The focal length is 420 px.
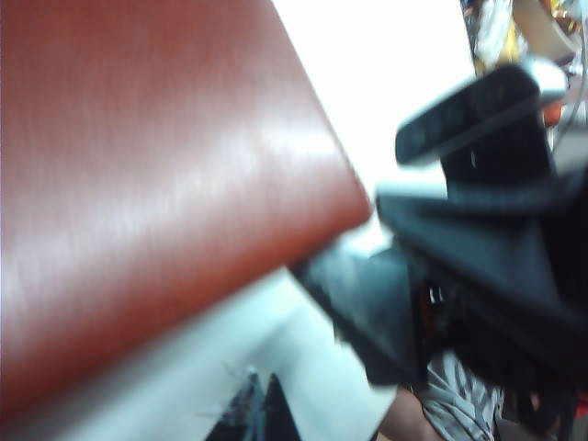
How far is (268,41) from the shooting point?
0.129 meters

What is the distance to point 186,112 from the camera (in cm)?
10.8

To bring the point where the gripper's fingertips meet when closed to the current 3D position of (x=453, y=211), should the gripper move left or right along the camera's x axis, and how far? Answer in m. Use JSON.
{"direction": "right", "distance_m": 0.051}

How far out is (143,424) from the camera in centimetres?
16.7

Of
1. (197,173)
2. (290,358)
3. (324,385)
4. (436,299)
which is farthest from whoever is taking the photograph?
(324,385)

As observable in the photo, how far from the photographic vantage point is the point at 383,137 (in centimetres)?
36.8

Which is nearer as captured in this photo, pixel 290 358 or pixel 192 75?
pixel 192 75

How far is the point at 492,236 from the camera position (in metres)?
0.119

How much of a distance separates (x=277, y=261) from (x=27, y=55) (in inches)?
2.97

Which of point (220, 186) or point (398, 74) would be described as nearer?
point (220, 186)

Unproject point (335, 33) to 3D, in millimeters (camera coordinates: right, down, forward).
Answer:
(25, -142, 316)

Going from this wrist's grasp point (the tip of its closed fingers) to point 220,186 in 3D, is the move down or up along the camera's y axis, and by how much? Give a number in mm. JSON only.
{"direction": "up", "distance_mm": 47}

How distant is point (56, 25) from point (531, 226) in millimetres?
142

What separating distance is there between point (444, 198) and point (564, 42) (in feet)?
2.581

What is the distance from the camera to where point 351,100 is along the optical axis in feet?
1.072

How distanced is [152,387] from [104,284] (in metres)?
0.102

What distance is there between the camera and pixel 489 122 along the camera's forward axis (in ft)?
0.601

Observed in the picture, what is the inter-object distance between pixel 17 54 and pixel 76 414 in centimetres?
11.9

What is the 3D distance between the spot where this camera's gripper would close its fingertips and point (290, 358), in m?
0.153

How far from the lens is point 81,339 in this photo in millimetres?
84

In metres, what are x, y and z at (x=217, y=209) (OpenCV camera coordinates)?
(-0.021, -0.003, 0.104)

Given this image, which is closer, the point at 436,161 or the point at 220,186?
the point at 220,186

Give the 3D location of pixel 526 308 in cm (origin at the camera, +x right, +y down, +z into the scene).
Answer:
(5.9, 2.3, 11.0)

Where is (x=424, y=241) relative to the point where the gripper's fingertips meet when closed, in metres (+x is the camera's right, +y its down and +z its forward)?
(0.040, -0.033, 0.009)

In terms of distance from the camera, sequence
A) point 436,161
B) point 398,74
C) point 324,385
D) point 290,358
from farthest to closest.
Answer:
point 398,74
point 324,385
point 290,358
point 436,161

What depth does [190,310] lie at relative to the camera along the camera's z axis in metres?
0.097
